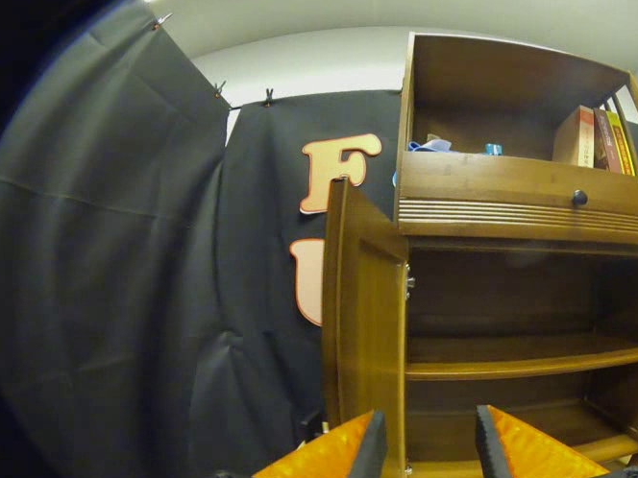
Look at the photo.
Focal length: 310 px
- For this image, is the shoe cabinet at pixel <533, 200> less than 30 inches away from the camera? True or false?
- True
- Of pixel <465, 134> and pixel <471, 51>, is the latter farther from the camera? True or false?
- False
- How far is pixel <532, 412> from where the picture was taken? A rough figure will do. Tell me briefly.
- Somewhere near 22 inches.
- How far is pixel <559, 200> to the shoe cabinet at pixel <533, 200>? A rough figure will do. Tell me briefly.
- Around 2 inches, point to point.
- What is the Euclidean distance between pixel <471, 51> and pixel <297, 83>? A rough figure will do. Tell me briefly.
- That's roughly 44 inches.
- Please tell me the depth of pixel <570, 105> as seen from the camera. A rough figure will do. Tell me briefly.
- That's 24 inches.
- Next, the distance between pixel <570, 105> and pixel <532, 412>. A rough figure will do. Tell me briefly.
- Just about 42 inches.
